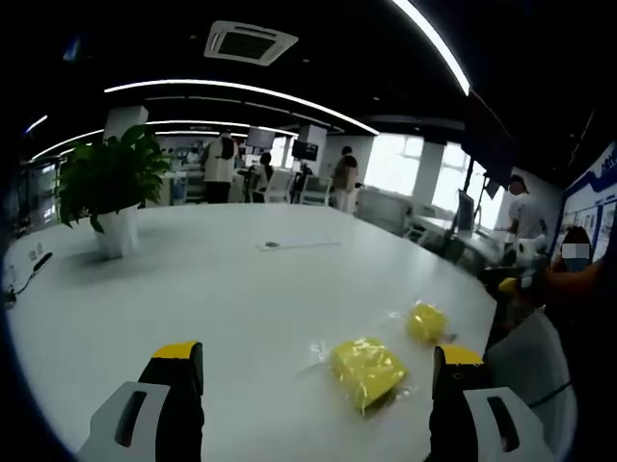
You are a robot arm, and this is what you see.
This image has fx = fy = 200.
quick check: point (256,87) or point (225,150) closer to cam? Comparing point (256,87) with point (225,150), the nearer to the camera is point (225,150).
How far away from the viewer does point (308,125) sit in m? From the lens, point (308,125) is about 5.64 meters away.
Which is closer: point (253,157), point (217,314)? For point (253,157) versus point (217,314), closer to the camera is point (217,314).
point (216,375) further from lens than point (365,342) nope
Q: distance between point (365,342) and point (253,157) in m? Taking depth into account, point (365,342) and point (253,157) are 3.50 meters apart.
distance from point (216,375) to point (308,125) in m? The actual distance between point (216,375) and point (308,125) is close to 6.89 meters.
Length of the straight line joining point (217,314) and point (256,87) in m? Taking depth into account, point (217,314) and point (256,87) are 4.12 meters apart.
